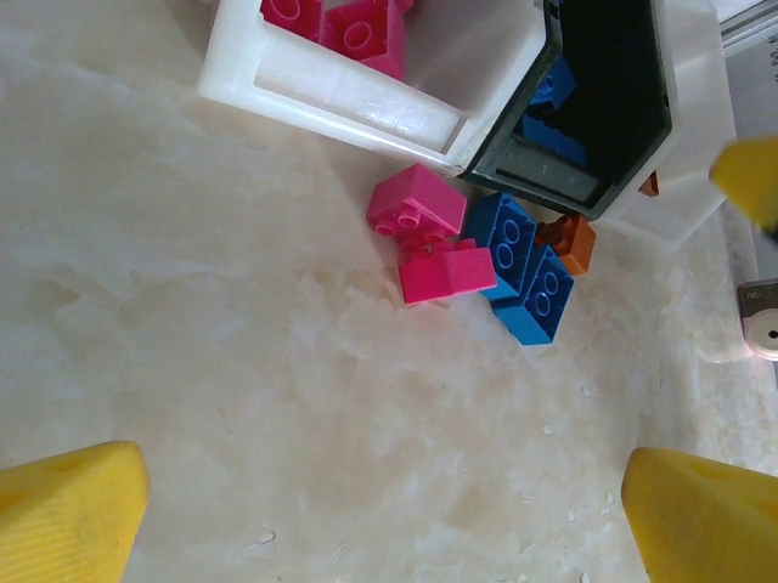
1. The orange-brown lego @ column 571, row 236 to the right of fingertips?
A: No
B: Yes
B
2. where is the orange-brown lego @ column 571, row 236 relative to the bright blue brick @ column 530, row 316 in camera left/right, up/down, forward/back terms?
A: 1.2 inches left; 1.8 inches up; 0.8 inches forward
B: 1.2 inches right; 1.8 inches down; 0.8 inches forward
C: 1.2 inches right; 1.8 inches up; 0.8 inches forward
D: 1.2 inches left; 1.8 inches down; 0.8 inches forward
C
